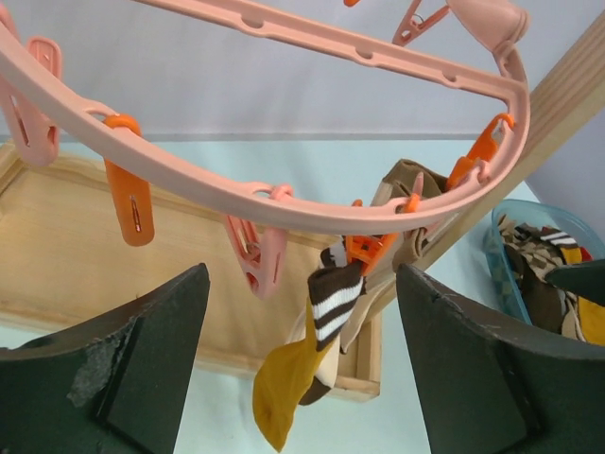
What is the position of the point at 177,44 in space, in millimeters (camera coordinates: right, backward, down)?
(-192, -547, -276)

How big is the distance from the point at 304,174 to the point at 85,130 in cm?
58.8

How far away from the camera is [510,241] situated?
0.72 m

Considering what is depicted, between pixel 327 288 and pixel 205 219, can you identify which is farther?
pixel 205 219

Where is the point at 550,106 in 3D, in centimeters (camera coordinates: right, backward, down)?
(16.6, -24.8, -8.4)

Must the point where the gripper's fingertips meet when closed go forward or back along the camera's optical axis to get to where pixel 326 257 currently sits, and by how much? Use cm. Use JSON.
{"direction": "forward", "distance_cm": 12.3}

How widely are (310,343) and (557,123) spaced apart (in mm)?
226

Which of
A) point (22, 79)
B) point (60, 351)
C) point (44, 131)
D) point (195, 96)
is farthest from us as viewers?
point (195, 96)

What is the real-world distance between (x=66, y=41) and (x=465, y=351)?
0.62 m

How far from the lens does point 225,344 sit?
0.48 metres

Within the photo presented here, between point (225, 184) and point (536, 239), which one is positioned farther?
point (536, 239)

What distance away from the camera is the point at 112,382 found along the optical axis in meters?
0.08

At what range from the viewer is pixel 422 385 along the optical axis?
11.8cm

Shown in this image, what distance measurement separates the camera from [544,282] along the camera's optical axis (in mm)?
623

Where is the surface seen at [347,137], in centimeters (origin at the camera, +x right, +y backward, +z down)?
(9.0, -80.3, -20.0)

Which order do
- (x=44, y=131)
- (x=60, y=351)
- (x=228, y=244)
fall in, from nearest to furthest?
(x=60, y=351) → (x=44, y=131) → (x=228, y=244)

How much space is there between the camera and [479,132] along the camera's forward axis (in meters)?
0.96

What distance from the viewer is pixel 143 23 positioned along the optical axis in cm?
50.7

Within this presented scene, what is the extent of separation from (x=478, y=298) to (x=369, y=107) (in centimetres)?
43.1

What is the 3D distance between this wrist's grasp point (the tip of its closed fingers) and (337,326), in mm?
115

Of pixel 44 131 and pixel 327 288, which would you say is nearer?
pixel 44 131

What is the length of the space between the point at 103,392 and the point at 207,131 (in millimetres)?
680

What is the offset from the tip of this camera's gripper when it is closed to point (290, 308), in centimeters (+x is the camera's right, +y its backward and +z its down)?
(-2.0, -38.8, 9.7)

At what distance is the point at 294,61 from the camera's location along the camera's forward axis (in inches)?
24.71

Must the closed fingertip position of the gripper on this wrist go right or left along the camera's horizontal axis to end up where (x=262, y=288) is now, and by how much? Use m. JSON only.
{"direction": "left", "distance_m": 0.022}

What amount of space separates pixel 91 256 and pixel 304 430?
1.188ft

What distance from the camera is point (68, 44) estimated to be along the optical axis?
1.650 feet
